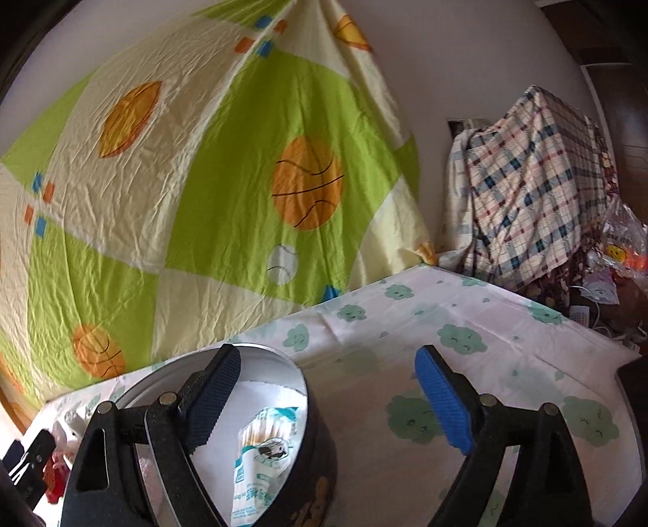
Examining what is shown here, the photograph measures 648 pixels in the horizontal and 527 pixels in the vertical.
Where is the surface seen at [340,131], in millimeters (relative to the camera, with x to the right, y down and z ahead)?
(25, -266, 393)

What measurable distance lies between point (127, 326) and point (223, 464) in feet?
1.16

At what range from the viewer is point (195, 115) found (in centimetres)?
30.9

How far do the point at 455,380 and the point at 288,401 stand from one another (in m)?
0.21

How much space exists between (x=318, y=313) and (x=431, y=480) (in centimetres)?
33.5

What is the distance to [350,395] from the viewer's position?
239mm

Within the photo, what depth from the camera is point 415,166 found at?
17.06 inches

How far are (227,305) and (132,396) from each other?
0.810 ft

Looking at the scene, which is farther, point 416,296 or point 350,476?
point 416,296

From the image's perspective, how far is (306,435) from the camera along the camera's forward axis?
0.441 feet

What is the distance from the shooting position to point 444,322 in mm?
299

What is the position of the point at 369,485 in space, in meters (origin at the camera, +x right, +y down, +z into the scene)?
(0.032, 0.155, 0.138)

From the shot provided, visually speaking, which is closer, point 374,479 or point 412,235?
point 374,479

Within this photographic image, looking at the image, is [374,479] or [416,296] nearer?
[374,479]

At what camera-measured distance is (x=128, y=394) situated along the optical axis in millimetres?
214

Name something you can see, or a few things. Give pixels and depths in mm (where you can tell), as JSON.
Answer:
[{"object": "swab packet", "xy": [259, 454], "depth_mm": 145}, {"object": "plaid cloth", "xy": [535, 183]}]

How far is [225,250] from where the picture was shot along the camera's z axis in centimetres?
40.9

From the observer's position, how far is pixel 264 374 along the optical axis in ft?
0.92
